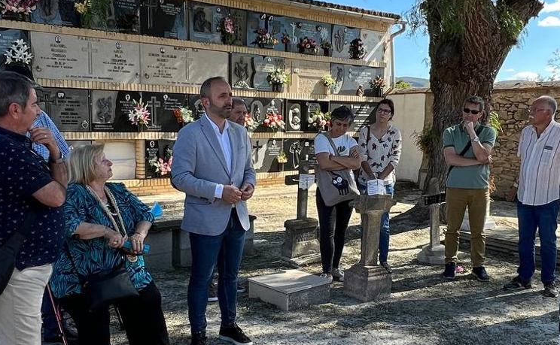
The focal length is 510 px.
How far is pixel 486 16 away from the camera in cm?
629

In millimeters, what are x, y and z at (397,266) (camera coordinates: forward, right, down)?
(5888, 1358, 1075)

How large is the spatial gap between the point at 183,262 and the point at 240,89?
5.83 meters

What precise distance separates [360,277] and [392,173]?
1170 mm

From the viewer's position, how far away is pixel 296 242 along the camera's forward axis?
240 inches

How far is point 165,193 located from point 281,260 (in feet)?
15.0

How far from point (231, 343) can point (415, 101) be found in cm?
1030

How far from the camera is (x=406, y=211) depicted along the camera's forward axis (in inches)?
342

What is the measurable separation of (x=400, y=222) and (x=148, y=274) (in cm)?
569

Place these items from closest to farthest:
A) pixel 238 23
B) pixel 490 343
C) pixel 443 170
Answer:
pixel 490 343, pixel 443 170, pixel 238 23

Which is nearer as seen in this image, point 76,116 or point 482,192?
point 482,192

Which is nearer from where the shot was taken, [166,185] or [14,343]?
[14,343]

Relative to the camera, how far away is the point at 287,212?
29.6 ft

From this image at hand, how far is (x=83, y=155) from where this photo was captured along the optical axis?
300cm

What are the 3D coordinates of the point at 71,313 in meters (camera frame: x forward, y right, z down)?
(2.86, -1.13, 0.76)

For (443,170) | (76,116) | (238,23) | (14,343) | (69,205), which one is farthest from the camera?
(238,23)

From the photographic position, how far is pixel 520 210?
471cm

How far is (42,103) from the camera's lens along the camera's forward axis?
8.59 metres

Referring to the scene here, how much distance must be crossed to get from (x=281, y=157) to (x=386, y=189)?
661 cm

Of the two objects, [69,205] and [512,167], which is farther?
[512,167]

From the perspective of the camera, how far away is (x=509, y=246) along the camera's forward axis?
6339mm

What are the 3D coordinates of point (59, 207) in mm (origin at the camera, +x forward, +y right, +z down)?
(2477, -1051, 162)

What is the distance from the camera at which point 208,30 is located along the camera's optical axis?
408 inches
